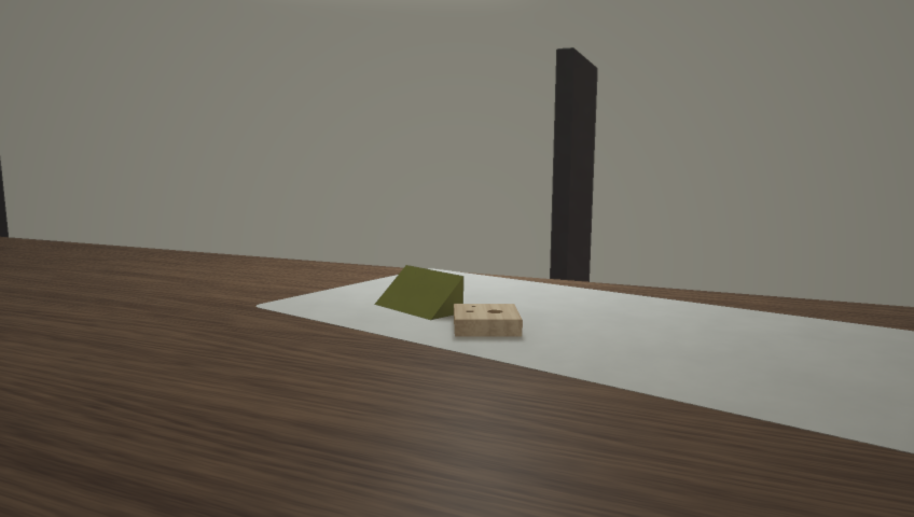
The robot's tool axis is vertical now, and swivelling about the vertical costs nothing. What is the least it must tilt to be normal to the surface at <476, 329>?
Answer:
roughly 90°
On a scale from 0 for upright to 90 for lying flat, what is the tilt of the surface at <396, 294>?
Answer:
roughly 49°
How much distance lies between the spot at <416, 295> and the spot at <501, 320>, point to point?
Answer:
roughly 14 cm
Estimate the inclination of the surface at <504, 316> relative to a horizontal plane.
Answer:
roughly 2°
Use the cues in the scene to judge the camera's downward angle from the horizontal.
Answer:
roughly 9°
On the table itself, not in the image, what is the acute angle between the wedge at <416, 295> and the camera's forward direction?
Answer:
roughly 44°
